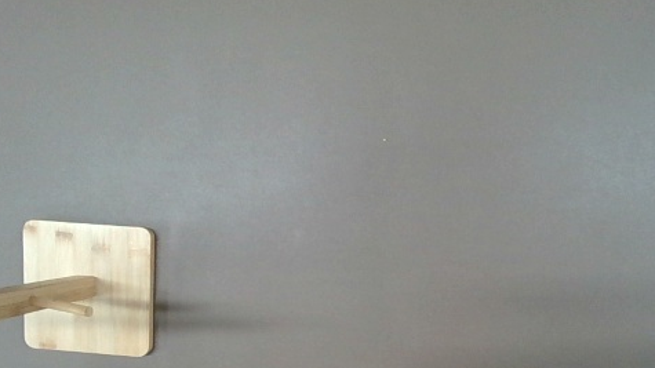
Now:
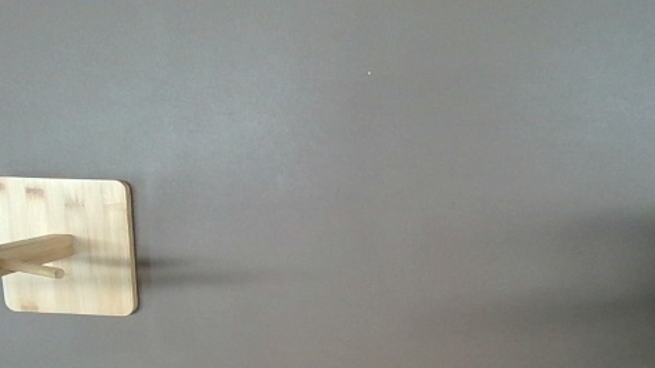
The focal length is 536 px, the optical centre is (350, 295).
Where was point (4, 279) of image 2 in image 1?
[27, 316]
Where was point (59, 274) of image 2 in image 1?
[89, 312]
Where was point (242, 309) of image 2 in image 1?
[253, 354]
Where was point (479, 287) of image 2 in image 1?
[481, 341]
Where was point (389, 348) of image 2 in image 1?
out of view
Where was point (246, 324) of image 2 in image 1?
out of view
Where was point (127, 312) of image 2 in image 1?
[142, 353]
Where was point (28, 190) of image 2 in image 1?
[58, 234]
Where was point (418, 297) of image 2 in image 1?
[423, 349]
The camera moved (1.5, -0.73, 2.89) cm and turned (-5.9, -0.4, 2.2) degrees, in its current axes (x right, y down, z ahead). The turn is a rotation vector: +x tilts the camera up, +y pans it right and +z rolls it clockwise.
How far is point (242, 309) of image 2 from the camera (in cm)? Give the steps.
In image 1: (253, 354)
Lens distortion: small
Corrected for the turn = (253, 354) rotated by (5.9, 0.4, -2.2) degrees = (259, 302)
Shift in x = 259 - 242 = 17 px
Pixels from centre = 259 - 350 = -91 px
Depth = (focal length * move right - pixels from centre * move ahead) / shift = (536 * 1.5 - (-91) * 2.89) / 17 = (804 - (-262.99)) / 17 = 1066.99 / 17 = 62.8 cm
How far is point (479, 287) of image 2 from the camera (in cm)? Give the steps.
In image 1: (481, 341)
Lens distortion: small
Corrected for the turn = (481, 341) rotated by (5.9, 0.4, -2.2) degrees = (485, 281)
Shift in x = 485 - 479 = 6 px, too small to triangulate
Estimated depth ~ 61.8 cm
